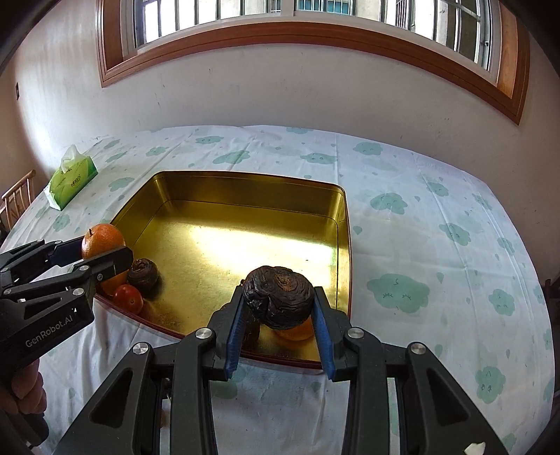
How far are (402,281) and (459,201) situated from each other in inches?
10.49

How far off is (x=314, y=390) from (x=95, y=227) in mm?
210

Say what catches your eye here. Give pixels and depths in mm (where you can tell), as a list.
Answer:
- dark wrinkled fruit (279, 297): 103 mm
- orange (296, 332)
- tomato (128, 298): 150 mm
- wooden chair (17, 197)

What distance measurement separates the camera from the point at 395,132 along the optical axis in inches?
19.16

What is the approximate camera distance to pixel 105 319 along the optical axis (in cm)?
15.6

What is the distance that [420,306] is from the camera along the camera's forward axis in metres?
0.174

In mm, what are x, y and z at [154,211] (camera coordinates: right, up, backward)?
(-167, 35, -255)

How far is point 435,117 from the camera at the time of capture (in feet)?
1.343

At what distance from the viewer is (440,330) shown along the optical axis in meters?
0.153

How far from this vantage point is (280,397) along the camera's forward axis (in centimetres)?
12.8

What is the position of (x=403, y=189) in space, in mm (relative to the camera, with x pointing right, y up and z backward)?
(203, 78, -305)

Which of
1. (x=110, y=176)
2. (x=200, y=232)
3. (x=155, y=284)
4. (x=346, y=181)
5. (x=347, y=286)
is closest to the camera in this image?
(x=347, y=286)

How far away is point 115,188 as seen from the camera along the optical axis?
0.311 meters

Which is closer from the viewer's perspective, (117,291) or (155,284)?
(117,291)

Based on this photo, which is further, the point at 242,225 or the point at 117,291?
the point at 242,225

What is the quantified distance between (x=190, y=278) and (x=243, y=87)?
1.822 ft

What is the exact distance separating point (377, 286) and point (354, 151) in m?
0.292

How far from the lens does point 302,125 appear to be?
548 mm
